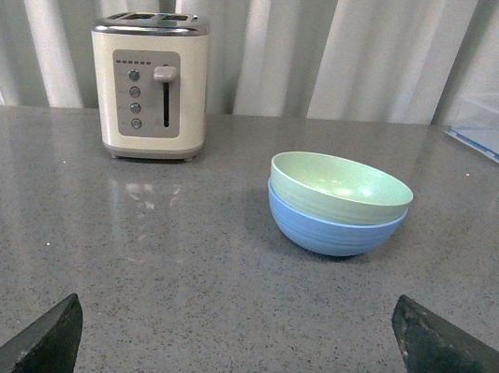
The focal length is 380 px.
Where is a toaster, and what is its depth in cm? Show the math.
Location: (150, 56)
Endpoints: (96, 83), (206, 87)
Apparent size = √((206 - 96)² + (87 - 83)²) = 110 px
Real size ≈ 14.6 cm
Depth = focal length × real size / apparent size = 380 × 14.6 / 110 = 50.4 cm
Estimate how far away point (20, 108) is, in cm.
79.9
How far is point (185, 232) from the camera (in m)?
0.403
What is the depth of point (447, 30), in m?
0.685
